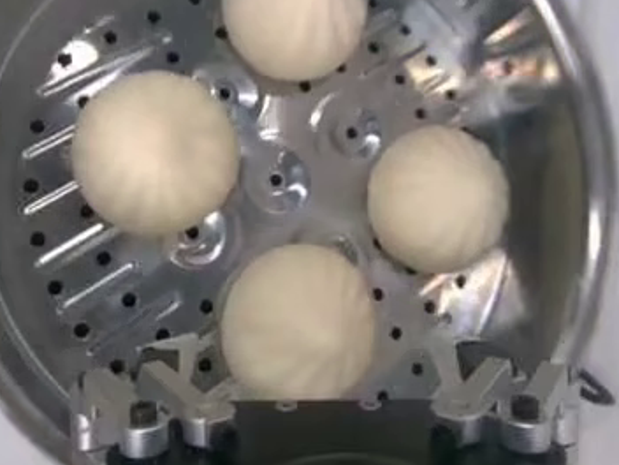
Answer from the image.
### Estimate how far the spot at pixel 146,57 lies from the perforated tray near 282,184 in the physical scene.
Around 9.1 centimeters

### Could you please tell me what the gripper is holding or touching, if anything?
The gripper does not appear to be holding anything.

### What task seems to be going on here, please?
It looks like the gripper is being used to place or pick up buns in a steamer.

### Is the spot at pixel 391,141 more in the foreground than the spot at pixel 101,138? Write 1 for yes and 0 for no.
0

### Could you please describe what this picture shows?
The picture looks down from above a robotic gripper at pale, round, pleated buns resting in a shiny metal pan with holes in its base.

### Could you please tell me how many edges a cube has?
A cube has twelve edges.

